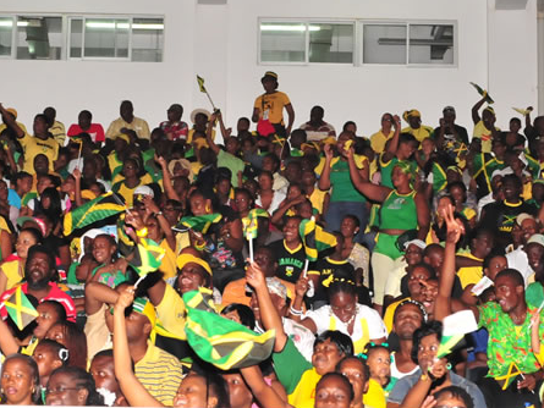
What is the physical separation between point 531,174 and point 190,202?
4.39 m

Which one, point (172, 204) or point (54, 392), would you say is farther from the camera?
point (172, 204)

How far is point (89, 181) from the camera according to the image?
1295 cm

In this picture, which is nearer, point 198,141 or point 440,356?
point 440,356

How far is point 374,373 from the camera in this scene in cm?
709

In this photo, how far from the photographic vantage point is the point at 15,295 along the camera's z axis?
22.3 feet

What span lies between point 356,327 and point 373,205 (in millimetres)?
4071

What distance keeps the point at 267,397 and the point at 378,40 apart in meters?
12.3

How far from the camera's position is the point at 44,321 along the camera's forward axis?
7.50 m

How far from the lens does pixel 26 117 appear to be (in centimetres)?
1761

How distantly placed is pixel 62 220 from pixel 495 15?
8.84 m

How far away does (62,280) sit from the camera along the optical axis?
10229 mm

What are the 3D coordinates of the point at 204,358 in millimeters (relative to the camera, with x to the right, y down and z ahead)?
(-308, 709, 5522)

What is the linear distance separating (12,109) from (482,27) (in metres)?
6.93

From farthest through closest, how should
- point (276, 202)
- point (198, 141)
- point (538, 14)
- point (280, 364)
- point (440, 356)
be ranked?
point (538, 14)
point (198, 141)
point (276, 202)
point (280, 364)
point (440, 356)

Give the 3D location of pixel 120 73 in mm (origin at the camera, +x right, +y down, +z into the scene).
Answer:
(-2232, -1916, 17893)

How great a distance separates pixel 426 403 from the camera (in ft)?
19.8

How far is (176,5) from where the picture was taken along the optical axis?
18.0 m

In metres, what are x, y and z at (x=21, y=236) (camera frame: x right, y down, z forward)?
(-1.98, 0.26, 9.57)

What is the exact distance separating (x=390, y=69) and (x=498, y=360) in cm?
1051

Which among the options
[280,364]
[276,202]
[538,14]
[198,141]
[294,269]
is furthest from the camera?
[538,14]

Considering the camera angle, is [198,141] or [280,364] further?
[198,141]

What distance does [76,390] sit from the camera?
592 cm
